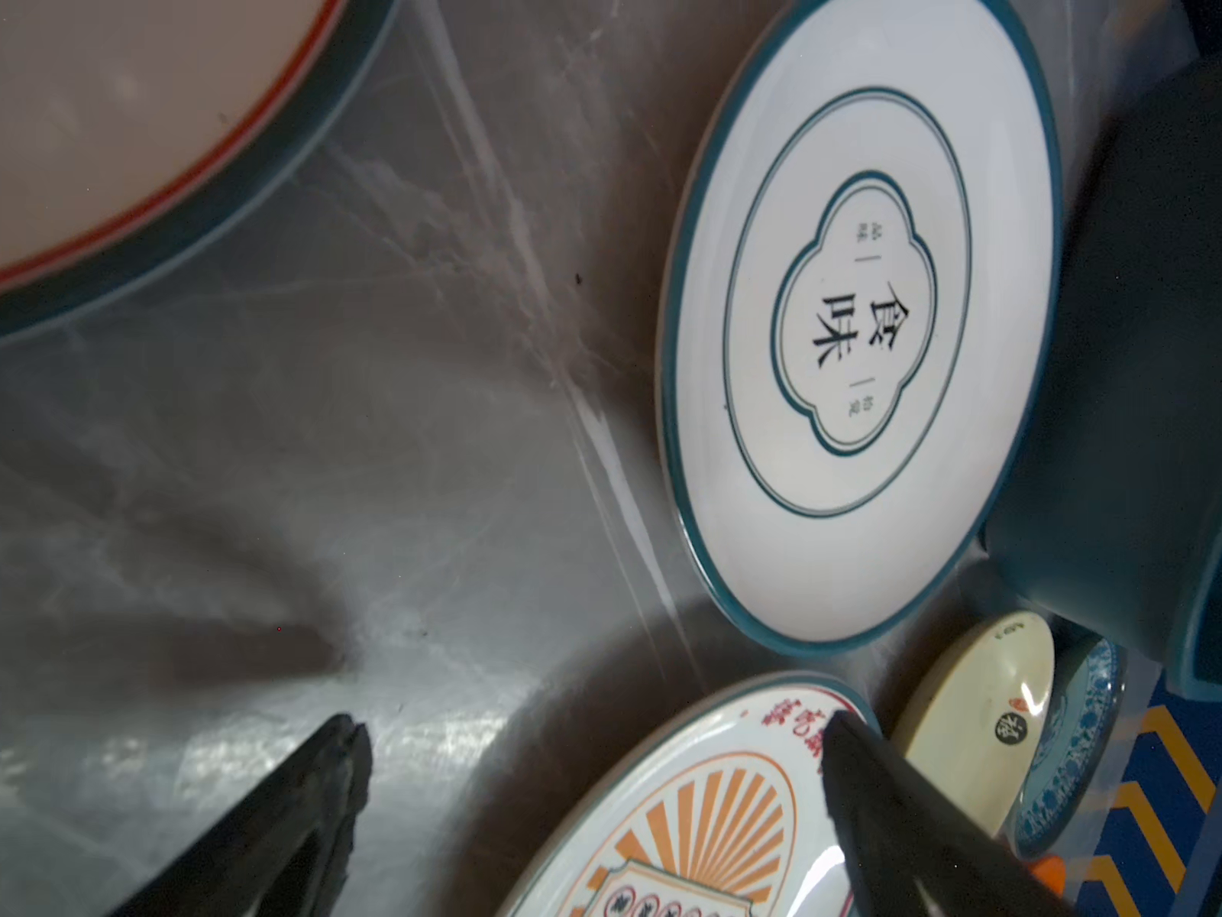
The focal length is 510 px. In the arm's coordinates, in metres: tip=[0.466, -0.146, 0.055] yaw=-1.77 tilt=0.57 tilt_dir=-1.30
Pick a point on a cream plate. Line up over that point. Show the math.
Cream plate: at (701, 832)
Going straight down, the gripper lands at: (511, 640)
Offset right in the picture ~ 0.063 m
Offset up in the picture ~ -0.084 m
Picture right, in the arm's axes = (cos(yaw), sin(yaw)) = (cos(-1.77), sin(-1.77)) = (-0.198, -0.980)
Picture up, in the arm's axes = (-sin(yaw), cos(yaw)) = (0.980, -0.198)
Move = offset right * picture right + offset up * picture up = 0.063 * (-0.198, -0.980) + (-0.084) * (0.980, -0.198) = (-0.095, -0.045) m
New position = tip + move = (0.466, -0.146) + (-0.095, -0.045) = (0.371, -0.191) m
Length of the move = sqrt((-0.095)**2 + (-0.045)**2) = 0.105 m
Already lined up (within 0.02 m)? 0.105 >= 0.02, so no
